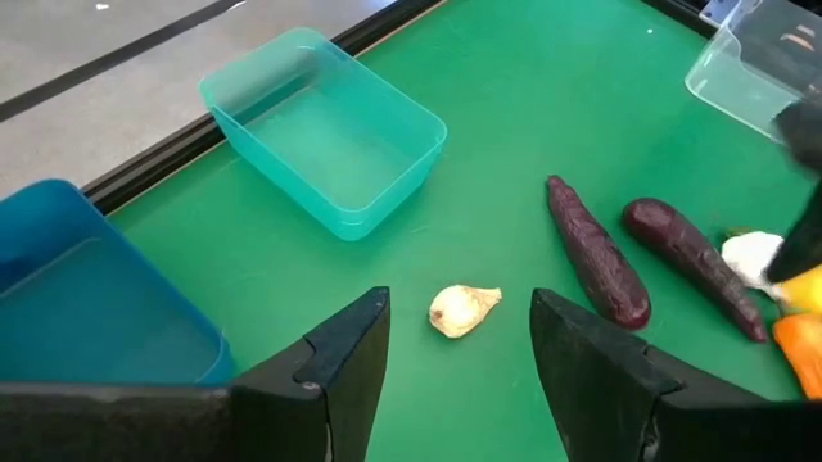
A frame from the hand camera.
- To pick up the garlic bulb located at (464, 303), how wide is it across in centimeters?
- About 4.6 cm
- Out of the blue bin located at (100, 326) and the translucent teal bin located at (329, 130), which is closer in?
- The blue bin
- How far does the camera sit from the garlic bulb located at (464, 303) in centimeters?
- About 31.4 cm
